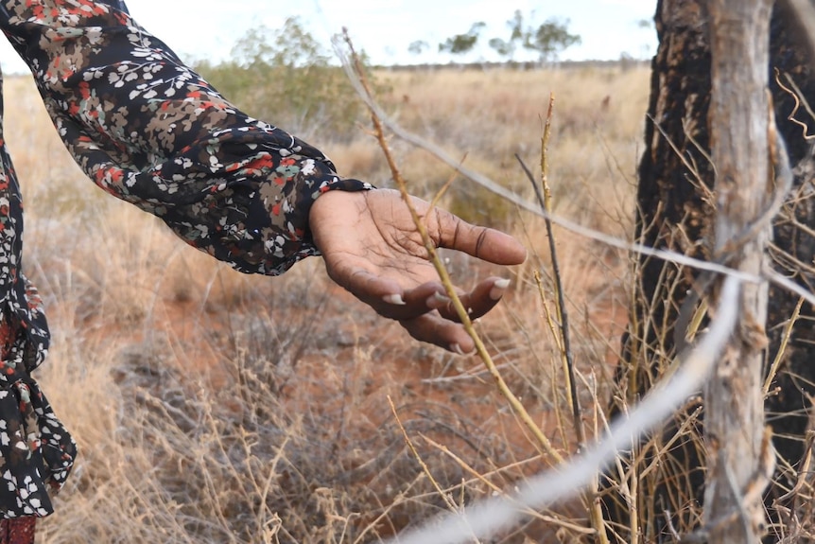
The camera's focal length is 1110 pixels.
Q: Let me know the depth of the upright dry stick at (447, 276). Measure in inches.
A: 36.7 in.
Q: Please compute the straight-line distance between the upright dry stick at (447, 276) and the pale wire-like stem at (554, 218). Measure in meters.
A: 0.180 m.
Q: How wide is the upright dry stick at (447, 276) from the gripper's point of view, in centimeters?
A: 0.6 cm.
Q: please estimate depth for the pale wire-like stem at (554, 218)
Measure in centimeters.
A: 77.2 cm.
